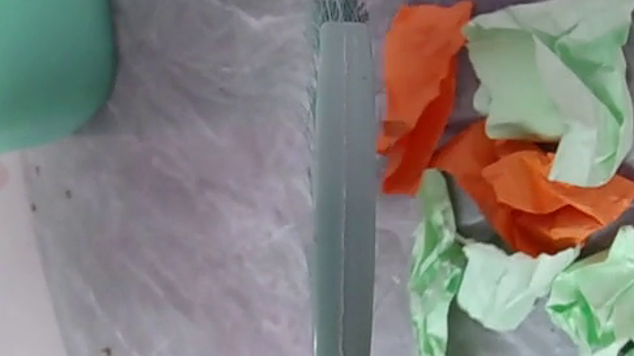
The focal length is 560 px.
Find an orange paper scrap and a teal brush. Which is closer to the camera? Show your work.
Orange paper scrap: pixel (426, 39), depth ≈ 21.1 cm
Teal brush: pixel (343, 81), depth ≈ 8.3 cm
Compare the depths: 8.3 < 21.1
Answer: teal brush
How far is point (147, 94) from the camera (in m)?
0.372
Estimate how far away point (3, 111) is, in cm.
34.0
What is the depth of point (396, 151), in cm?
22.4
